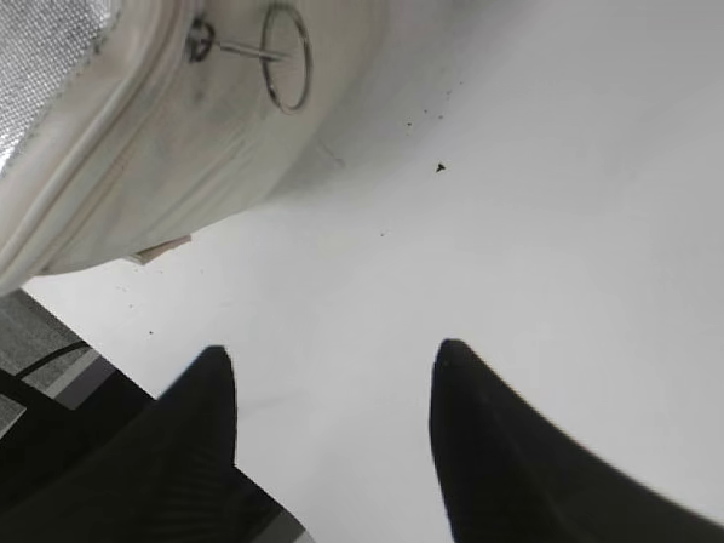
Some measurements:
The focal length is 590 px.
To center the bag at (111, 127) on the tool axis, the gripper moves 4.9cm to the left and 4.7cm up.
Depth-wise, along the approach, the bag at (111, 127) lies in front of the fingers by 3.6cm.
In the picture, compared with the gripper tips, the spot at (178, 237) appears higher.
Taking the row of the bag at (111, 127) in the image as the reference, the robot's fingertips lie below it.
